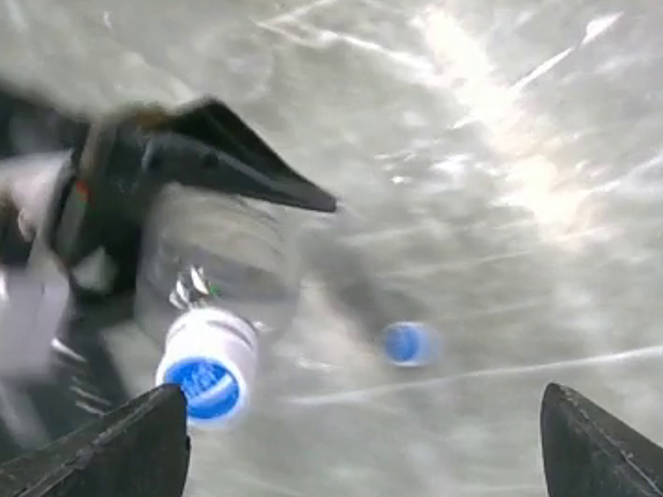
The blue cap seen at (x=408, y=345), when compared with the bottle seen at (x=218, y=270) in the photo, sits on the right.
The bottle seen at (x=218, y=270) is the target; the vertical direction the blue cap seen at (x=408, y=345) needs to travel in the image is up.
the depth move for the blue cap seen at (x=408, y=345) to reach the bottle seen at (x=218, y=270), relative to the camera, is closer
